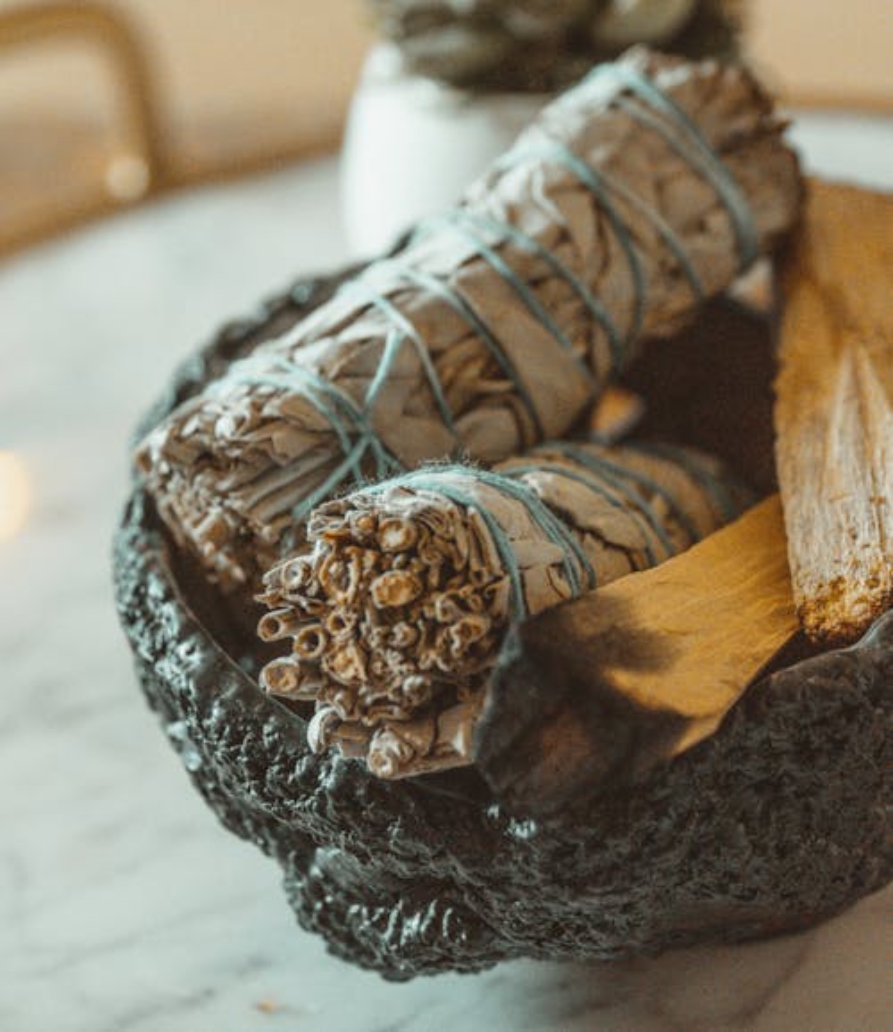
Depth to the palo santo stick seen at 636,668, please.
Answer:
Estimated at 26.1 centimetres.
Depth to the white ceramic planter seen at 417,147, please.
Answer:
Estimated at 42.5 centimetres.
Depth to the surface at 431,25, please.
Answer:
Estimated at 41.3 centimetres.
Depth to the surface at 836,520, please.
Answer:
Estimated at 29.6 centimetres.
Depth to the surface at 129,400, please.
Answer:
Estimated at 45.5 centimetres.
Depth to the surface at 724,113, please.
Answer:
Estimated at 34.2 centimetres.
